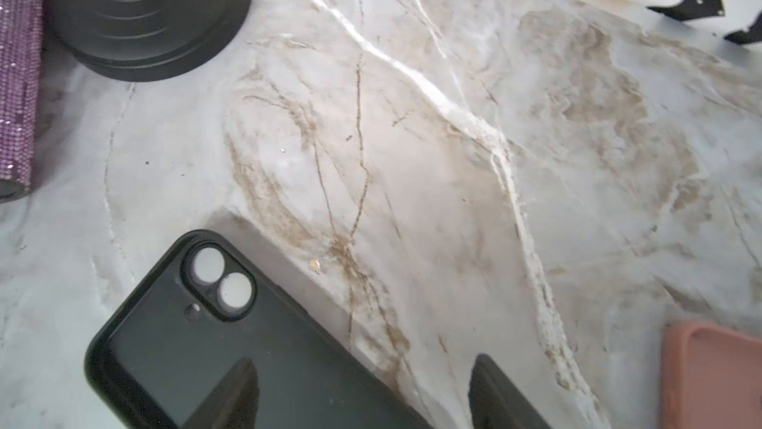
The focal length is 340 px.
Say whether the phone at pixel <207, 313> is less than 3.9 centimeters from the pincer tips.
A) Yes B) No
B
